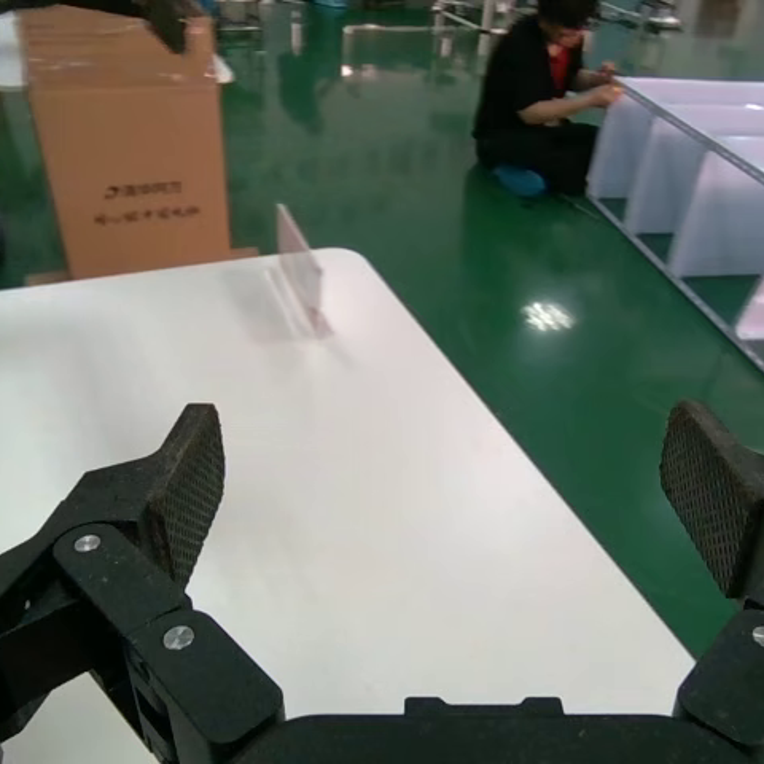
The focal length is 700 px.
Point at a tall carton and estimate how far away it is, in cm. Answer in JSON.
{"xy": [128, 136], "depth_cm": 153.7}
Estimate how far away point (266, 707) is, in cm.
7.2
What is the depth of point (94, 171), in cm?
155.4
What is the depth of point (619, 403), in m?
1.813
